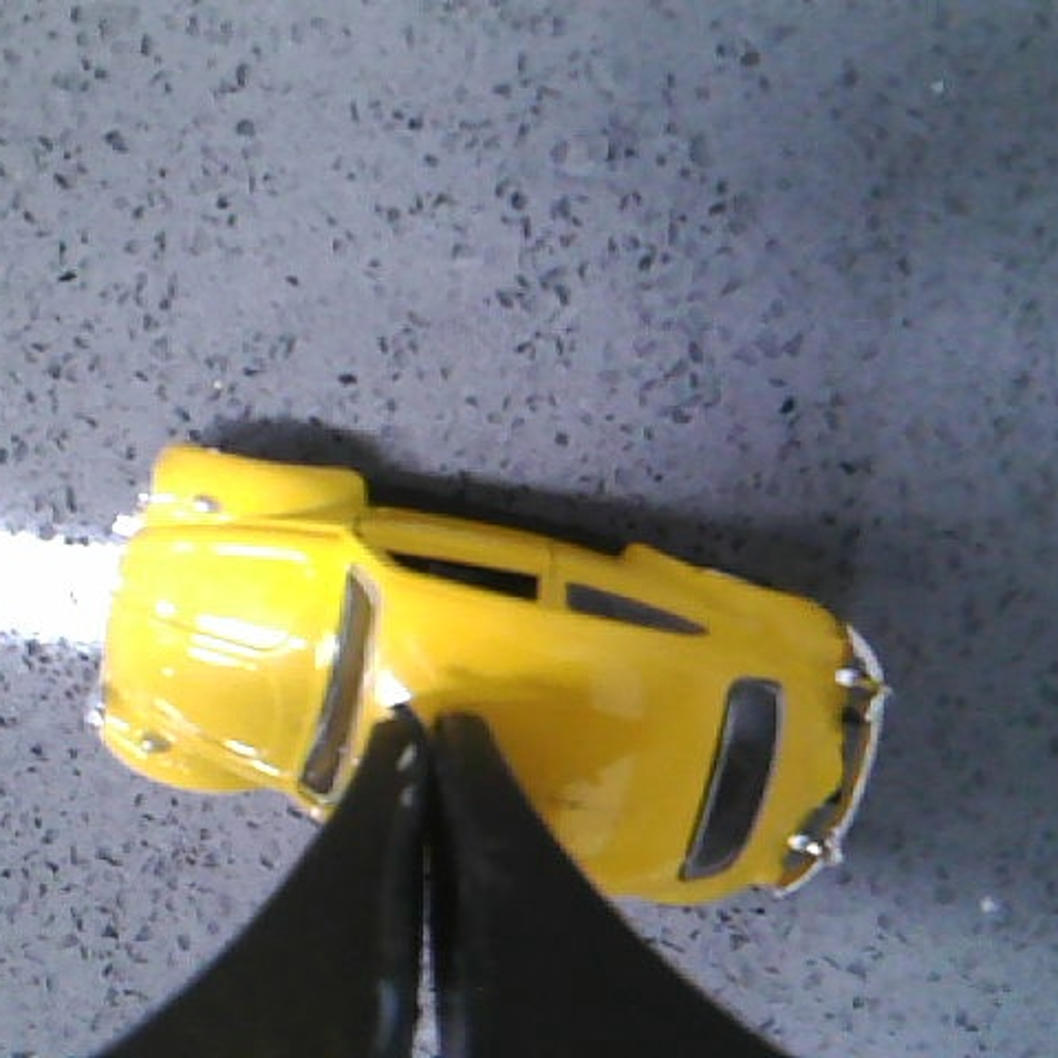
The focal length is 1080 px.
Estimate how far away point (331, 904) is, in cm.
7.8
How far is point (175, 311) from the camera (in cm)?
16.6
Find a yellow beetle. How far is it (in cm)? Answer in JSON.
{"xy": [682, 715], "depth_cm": 13.1}
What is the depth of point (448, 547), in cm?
13.7
